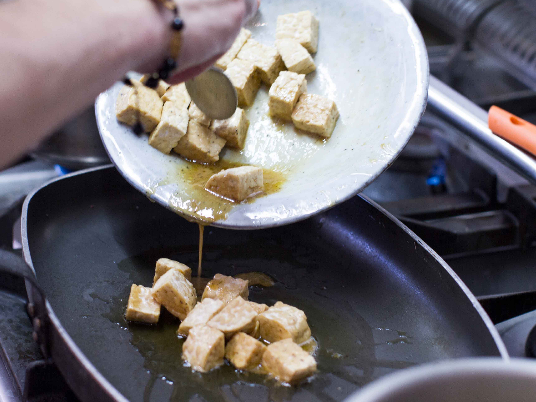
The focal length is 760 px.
Q: Give me the width of the tofu cube near 237,183, please. Answer in centimeters.
A: 2.1 cm
Q: At what distance from the camera does the tofu cube near 237,183 appear, in centimeters?
A: 45.6 cm
Q: what depth is the pouring liquid stream at
Answer in centimeters.
A: 49.5 cm
Q: Actual length of the tofu cube near 237,183, please. Answer in centimeters.
A: 3.5 cm
